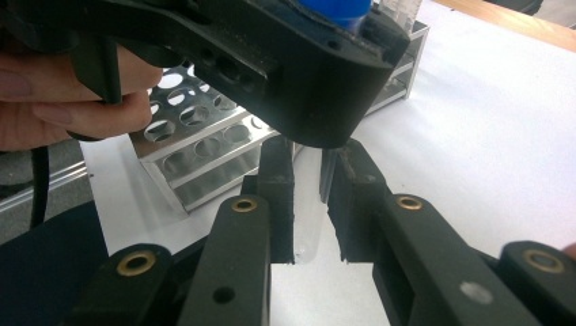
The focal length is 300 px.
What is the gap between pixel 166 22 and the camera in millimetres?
63

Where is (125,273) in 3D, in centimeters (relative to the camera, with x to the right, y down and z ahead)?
(-3.1, 2.1, 5.5)

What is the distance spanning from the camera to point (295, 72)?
6.4 cm

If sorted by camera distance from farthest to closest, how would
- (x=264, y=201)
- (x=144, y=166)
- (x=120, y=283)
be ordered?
1. (x=144, y=166)
2. (x=264, y=201)
3. (x=120, y=283)

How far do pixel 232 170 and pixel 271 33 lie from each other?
17.6 centimetres

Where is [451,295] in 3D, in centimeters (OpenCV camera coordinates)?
(2.7, 2.2, 4.8)

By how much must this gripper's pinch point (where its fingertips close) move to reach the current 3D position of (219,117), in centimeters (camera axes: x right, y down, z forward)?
(-5.2, -3.5, 7.5)

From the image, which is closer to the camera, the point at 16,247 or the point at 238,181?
the point at 238,181

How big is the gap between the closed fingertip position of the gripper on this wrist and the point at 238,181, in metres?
0.129

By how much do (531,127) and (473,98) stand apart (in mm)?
55

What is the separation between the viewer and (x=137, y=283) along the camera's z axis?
0.053 m

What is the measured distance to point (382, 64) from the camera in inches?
2.60

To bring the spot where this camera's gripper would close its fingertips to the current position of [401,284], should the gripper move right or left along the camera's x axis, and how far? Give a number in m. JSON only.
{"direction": "right", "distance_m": 0.018}

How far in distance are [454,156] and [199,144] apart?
206 mm

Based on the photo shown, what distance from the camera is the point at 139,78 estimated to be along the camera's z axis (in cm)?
12.1

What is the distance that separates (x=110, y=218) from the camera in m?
0.232

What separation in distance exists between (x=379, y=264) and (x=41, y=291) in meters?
0.281

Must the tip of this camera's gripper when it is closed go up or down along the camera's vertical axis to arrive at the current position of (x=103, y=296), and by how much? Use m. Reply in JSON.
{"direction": "down", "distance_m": 0.016}

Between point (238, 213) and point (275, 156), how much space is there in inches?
0.99

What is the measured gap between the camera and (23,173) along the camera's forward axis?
3.510 feet

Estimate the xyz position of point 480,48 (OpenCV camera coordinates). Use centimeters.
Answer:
(22.7, -13.5, 34.5)

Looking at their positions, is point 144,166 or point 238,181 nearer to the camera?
point 144,166

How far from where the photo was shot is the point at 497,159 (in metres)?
0.241

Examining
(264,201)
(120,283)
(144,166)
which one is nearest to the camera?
(120,283)

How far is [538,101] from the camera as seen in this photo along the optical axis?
28.2cm

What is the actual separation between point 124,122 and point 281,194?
0.314ft
